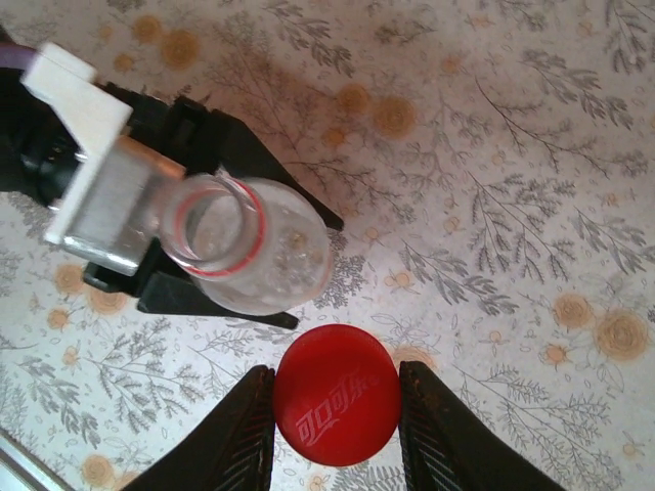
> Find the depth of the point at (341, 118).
Roughly 35.5 centimetres from the viewpoint.
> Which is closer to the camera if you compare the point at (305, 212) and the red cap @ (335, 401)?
The red cap @ (335, 401).
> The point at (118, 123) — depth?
Maybe 13.1 centimetres.
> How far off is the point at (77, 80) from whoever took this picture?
Its depth is about 12.5 centimetres.
